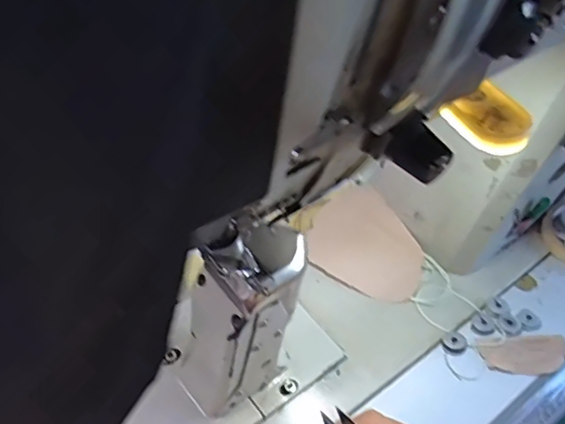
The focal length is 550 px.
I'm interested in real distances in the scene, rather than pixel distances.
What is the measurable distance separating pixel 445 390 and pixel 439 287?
0.357 ft

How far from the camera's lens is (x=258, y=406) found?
0.460 metres

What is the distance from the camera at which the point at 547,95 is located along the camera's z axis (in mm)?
411

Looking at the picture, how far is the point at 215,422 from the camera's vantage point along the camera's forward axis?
0.445 m

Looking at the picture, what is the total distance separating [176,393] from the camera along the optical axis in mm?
452

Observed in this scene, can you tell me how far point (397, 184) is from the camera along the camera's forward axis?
0.571 meters

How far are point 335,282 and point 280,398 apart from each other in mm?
141

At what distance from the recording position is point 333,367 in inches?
19.67

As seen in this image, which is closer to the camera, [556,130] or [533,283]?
[556,130]

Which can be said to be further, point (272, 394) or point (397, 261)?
point (397, 261)

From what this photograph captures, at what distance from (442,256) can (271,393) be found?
9.61 inches

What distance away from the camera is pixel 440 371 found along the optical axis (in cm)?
51.8

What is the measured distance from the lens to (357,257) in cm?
58.7

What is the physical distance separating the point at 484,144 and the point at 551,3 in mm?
75

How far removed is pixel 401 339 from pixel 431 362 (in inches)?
1.36

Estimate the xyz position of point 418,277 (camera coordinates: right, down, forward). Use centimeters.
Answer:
(14.1, 6.9, 57.6)

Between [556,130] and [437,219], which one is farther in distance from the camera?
[437,219]

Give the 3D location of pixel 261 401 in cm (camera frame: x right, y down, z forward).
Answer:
(-1.8, 16.3, 46.4)

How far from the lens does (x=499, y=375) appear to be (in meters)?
0.513

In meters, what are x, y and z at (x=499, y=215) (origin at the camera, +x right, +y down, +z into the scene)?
(0.199, 0.005, 0.519)

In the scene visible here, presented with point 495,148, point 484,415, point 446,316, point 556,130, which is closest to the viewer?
point 495,148

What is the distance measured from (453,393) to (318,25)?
42.8 cm

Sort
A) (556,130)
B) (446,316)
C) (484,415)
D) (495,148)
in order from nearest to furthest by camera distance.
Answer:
(495,148)
(556,130)
(484,415)
(446,316)
